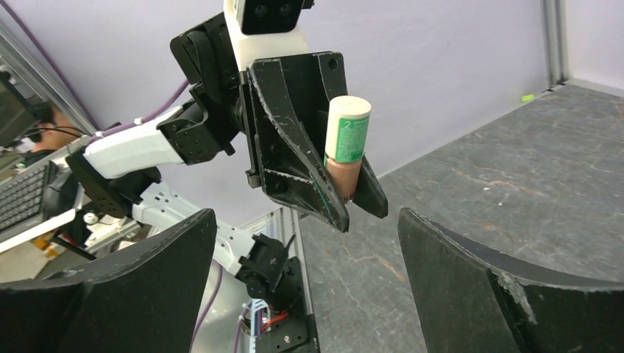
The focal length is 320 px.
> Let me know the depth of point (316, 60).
It's 228 mm away.
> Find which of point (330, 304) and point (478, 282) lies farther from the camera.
It would be point (330, 304).
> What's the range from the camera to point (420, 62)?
Its depth is about 724 mm.
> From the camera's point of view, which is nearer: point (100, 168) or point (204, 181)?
Point (100, 168), I think.
